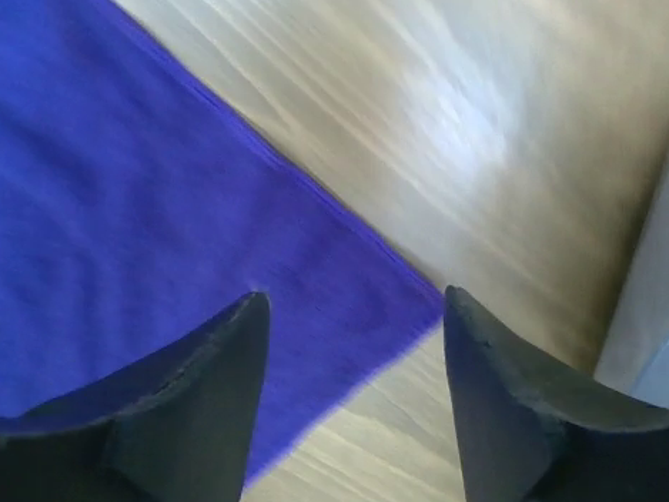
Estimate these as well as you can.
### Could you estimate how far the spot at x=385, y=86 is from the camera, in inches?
7.6 in.

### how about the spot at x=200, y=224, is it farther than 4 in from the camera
Yes.

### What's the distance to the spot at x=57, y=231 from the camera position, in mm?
217 mm.

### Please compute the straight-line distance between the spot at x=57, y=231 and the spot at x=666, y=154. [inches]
9.0 in.

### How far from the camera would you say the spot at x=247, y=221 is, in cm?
21.4 cm.

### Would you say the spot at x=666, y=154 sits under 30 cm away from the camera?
Yes.

